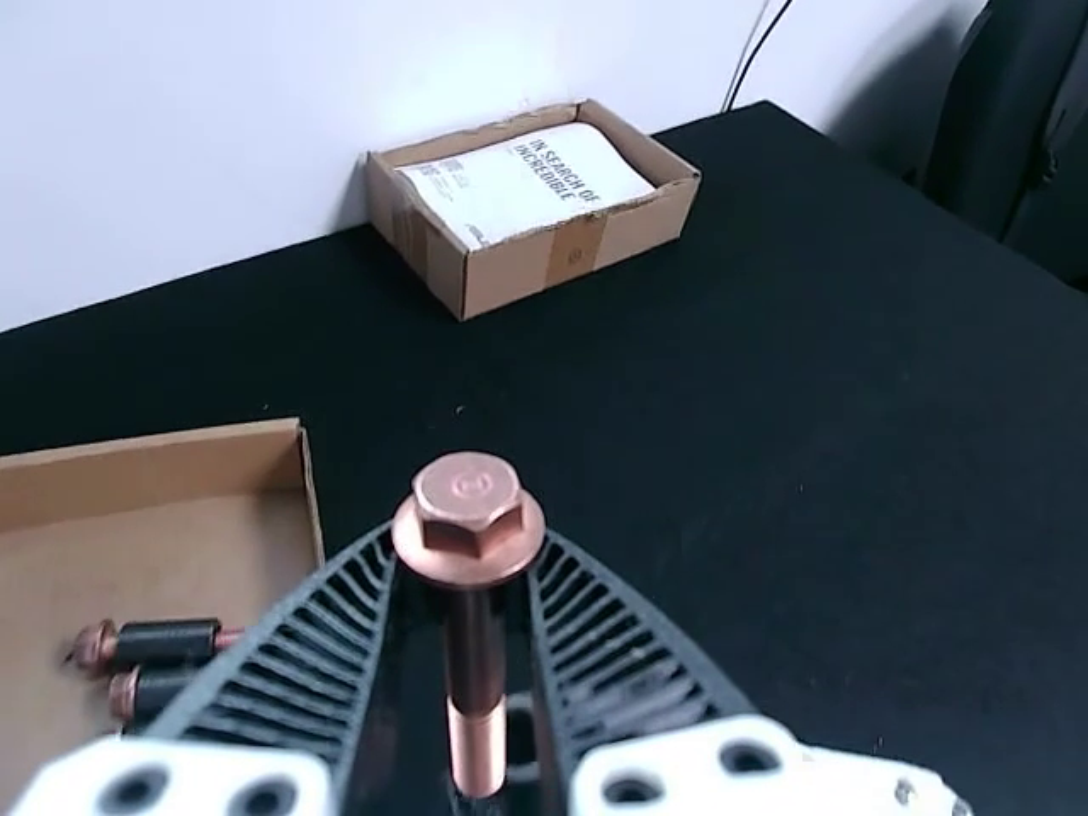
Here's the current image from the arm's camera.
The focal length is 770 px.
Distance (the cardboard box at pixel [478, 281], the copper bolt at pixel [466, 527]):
38.7 cm
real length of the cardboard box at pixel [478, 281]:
22.1 cm
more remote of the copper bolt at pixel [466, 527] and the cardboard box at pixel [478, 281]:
the cardboard box
